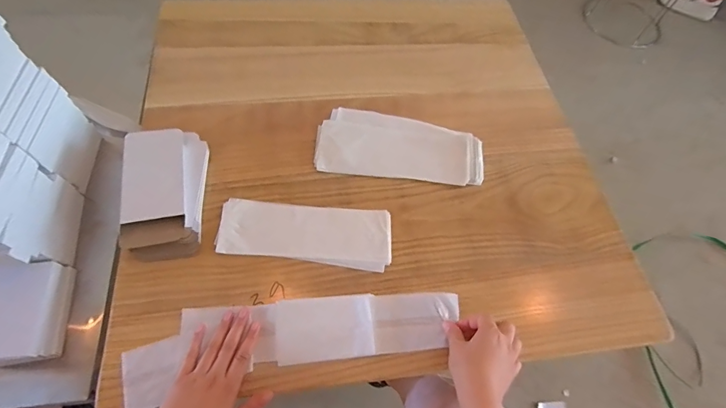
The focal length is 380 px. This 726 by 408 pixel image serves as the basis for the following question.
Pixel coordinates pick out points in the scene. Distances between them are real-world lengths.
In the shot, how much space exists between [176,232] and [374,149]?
0.339 m

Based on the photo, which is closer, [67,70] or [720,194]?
[67,70]

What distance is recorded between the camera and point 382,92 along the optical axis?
732mm

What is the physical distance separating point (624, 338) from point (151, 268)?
691 millimetres

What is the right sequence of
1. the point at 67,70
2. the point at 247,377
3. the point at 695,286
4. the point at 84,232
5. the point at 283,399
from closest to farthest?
1. the point at 247,377
2. the point at 84,232
3. the point at 67,70
4. the point at 283,399
5. the point at 695,286

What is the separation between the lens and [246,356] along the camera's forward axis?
1.566ft

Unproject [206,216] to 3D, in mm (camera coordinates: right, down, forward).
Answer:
(-240, 19, 573)

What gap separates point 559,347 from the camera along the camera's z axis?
1.789 ft

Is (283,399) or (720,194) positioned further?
(720,194)

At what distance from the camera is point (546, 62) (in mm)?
1629

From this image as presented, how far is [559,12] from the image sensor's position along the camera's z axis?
5.823 ft

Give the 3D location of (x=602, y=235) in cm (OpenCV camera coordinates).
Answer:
(38.7, 5.1, 63.2)

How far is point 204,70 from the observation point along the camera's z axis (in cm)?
69.1

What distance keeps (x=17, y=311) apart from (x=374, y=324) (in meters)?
0.477

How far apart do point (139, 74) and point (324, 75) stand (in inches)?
18.63

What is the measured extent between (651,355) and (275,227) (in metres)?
1.153

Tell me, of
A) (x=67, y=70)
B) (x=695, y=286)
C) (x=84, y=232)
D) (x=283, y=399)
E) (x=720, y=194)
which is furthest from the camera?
(x=720, y=194)

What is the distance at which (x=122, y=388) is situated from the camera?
1.510 ft

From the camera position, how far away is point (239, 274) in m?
0.541

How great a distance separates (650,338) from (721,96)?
168.4 centimetres

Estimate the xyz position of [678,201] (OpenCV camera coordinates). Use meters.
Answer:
(1.177, -0.009, 1.468)

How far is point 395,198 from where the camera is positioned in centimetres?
62.1

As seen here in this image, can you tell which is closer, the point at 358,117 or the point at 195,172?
the point at 195,172
